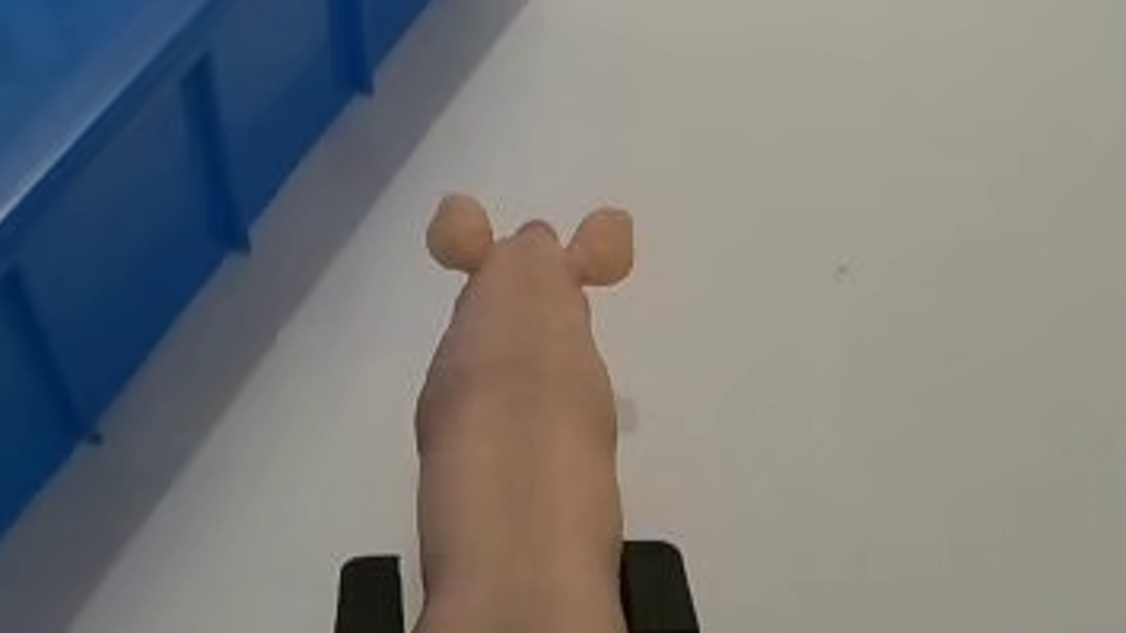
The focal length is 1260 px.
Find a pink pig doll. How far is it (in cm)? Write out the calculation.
Position in the image: (523, 418)
Edge pixels: (419, 506), (622, 508)
Size in pixels = sqrt((622 - 419)^2 + (508 - 506)^2) = 203 px
True size ≈ 2.7 cm
Depth = focal length * true size / size in pixels = 1260 * 2.7 / 203 = 16.8 cm
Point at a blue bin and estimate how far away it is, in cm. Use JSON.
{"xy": [271, 36], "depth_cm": 21.5}
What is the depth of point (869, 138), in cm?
27.0
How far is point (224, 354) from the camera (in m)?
0.229
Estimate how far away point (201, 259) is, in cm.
22.9
